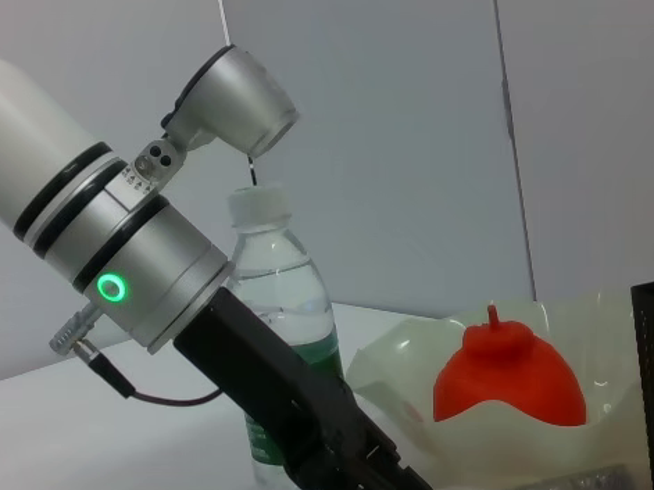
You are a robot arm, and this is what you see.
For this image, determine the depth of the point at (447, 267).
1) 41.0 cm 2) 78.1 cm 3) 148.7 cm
2

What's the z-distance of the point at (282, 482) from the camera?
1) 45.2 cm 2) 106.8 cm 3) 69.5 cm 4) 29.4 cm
1

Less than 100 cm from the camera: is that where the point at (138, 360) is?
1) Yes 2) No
1

